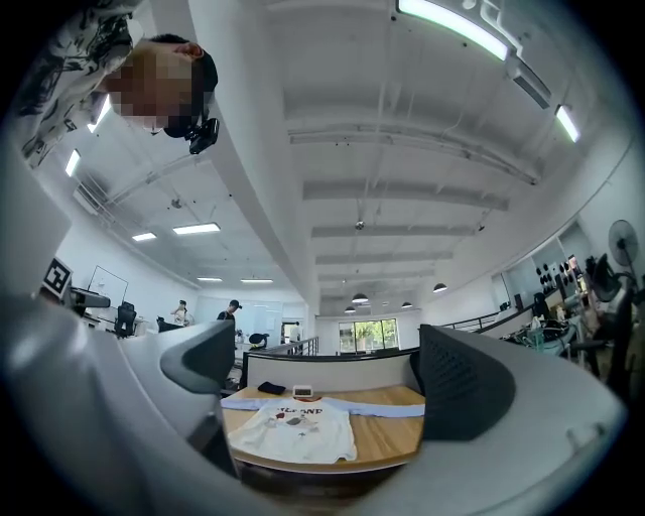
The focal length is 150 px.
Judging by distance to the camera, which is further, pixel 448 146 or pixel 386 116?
pixel 448 146

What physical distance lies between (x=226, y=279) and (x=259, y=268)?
1.796 metres

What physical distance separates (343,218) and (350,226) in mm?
406

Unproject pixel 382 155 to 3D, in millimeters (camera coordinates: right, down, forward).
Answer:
(981, -1568, 2162)

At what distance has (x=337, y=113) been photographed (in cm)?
148.2

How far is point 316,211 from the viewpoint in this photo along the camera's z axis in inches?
136.35

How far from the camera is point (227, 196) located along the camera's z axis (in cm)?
289.5

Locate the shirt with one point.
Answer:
(297,428)

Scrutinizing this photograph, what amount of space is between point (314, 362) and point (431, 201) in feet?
11.534

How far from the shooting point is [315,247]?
191.60 inches

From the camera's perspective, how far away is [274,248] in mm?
1821

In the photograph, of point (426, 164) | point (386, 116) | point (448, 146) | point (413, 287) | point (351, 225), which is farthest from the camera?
point (413, 287)

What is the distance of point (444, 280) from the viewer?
18.410 ft

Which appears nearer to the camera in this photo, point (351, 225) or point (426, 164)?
point (426, 164)

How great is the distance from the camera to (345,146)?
2.042 metres

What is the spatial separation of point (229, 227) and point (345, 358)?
13.807 feet

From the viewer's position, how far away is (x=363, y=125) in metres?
1.598

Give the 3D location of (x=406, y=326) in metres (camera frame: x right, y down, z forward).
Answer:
(4.391, 3.882, 6.913)
